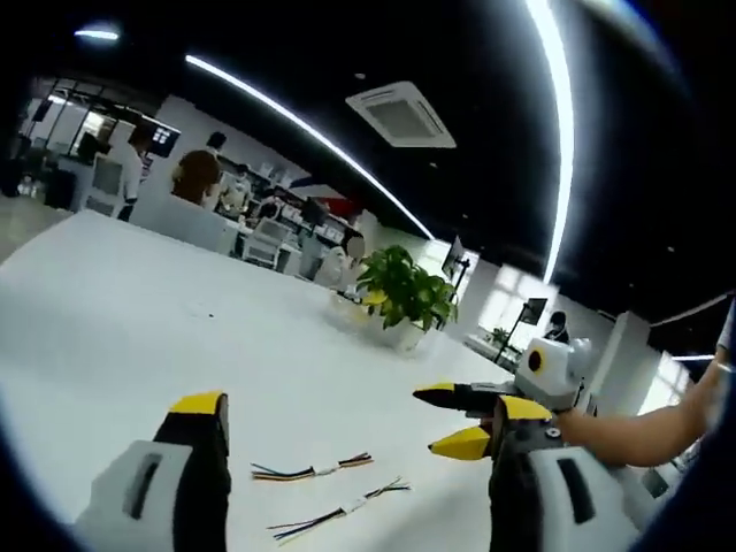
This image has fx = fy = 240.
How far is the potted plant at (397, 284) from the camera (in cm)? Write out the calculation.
Physical span ≈ 31.6 cm
Edge pixels: (375, 251), (427, 329)
Span in pixels = √((427 - 375)² + (329 - 251)²) = 94 px
Depth = focal length × physical span / span in pixels = 240 × 31.6 / 94 = 80.7 cm
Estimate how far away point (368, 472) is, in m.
0.230
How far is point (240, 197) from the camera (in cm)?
401.6
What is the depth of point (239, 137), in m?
3.834
